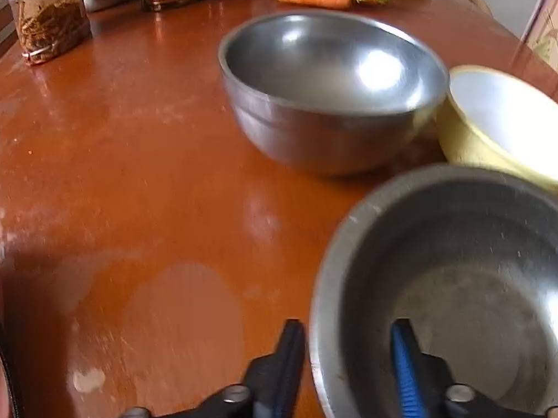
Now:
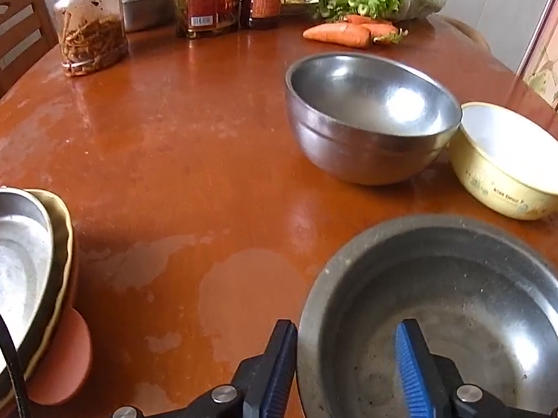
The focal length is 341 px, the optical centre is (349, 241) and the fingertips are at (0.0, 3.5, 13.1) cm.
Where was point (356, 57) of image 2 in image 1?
[318, 16]
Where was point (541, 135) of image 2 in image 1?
[549, 106]
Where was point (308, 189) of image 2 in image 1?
[258, 183]
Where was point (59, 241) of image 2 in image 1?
out of view
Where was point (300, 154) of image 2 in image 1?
[247, 142]
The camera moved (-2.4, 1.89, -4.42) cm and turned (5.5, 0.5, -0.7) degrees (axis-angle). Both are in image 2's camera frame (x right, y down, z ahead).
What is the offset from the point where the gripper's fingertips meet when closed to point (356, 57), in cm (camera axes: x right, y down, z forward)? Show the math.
Same point in image 1: (318, 16)
Lens distortion: too large to triangulate
Depth by eye ≈ 23.5 cm
Right of the camera ≈ 0.5 cm
Down from the camera ≈ -14.2 cm
Offset = (right, down, depth) - fingertips = (0.5, -14.2, 23.5) - (0.0, 3.5, 13.1) = (0.5, -17.7, 10.4) cm
Between the fingers? no
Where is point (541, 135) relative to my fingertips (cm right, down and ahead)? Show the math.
Same point in image 1: (549, 106)
Lens distortion: too large to triangulate
Depth by eye ≈ 26.0 cm
Right of the camera ≈ 17.1 cm
Down from the camera ≈ -9.5 cm
Offset = (right, down, depth) - fingertips = (17.1, -9.5, 26.0) - (0.0, 3.5, 13.1) = (17.1, -13.0, 12.9) cm
Between the fingers? no
